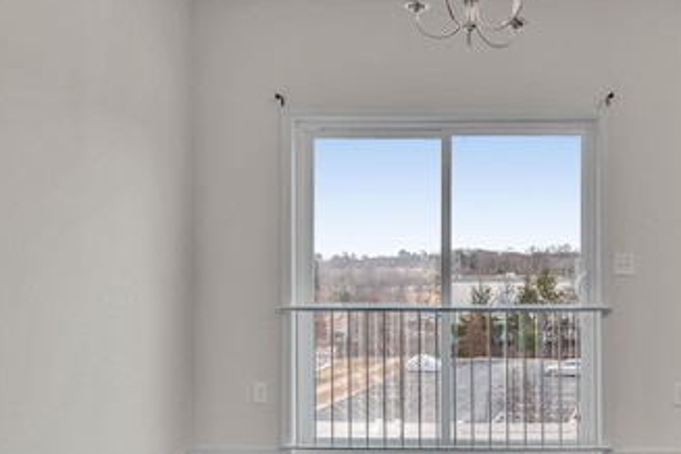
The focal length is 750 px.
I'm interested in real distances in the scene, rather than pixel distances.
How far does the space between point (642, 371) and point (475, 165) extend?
1.54 metres

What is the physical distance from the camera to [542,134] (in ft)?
14.1

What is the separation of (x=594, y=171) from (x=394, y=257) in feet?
4.21

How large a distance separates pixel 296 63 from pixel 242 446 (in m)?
2.24

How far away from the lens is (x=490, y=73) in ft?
14.0

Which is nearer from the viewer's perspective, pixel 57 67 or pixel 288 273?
pixel 57 67

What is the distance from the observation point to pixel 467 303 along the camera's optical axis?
4.34 meters

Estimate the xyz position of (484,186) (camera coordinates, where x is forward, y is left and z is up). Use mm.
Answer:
(4370, -857, 242)

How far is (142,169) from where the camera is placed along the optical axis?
388 centimetres

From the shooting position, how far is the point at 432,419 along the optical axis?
4.34 metres

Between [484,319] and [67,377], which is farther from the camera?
[484,319]

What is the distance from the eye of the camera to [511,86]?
4.27 meters

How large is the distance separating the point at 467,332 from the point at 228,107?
6.29 ft

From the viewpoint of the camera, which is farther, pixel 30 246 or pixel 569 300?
pixel 569 300

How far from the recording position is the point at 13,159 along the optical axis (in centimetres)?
284

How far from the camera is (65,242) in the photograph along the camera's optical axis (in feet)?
10.4

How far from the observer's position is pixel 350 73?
4425mm

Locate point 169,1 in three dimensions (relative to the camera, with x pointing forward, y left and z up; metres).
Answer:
(4.26, 0.89, 1.21)

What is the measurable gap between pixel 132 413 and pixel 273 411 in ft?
3.01

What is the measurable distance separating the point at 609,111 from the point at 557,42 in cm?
50

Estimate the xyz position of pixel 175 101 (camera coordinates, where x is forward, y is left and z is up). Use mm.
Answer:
(4322, 877, 684)
